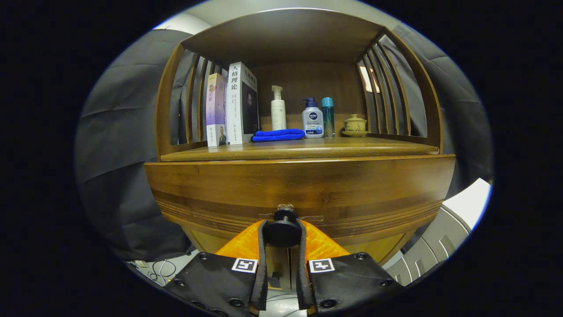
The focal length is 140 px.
- How far away from the viewer does the folded blue cloth at <278, 135> sit, in inches? No need to be exact. Just the number.
= 14
- What's the z-distance of the white pump bottle at <278, 108> from the camera, in inches? No need to be exact. Just the number.
= 16
- From the camera, how far is the blue-capped pump bottle at <312, 118>, in inches? No need to be exact. Just the number.
= 16
